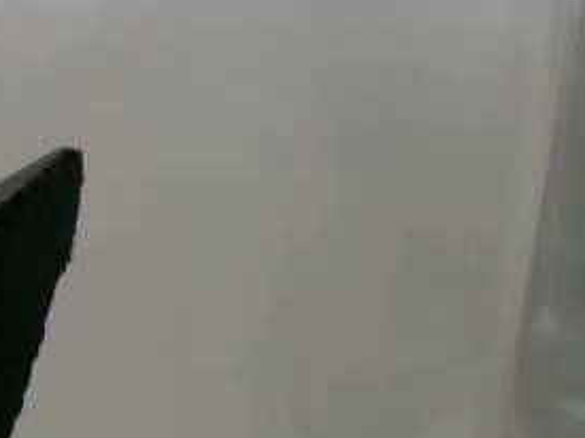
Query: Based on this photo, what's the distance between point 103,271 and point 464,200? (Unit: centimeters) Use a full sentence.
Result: distance from point 103,271 to point 464,200 is roughly 27.0 cm
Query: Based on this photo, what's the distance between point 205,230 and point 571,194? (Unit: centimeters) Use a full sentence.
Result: distance from point 205,230 to point 571,194 is roughly 25.0 cm
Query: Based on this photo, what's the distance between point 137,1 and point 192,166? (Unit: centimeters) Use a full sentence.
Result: distance from point 137,1 to point 192,166 is roughly 9.5 cm
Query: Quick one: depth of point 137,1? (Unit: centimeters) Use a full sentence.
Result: The estimated depth of point 137,1 from the camera is 46.5 cm.
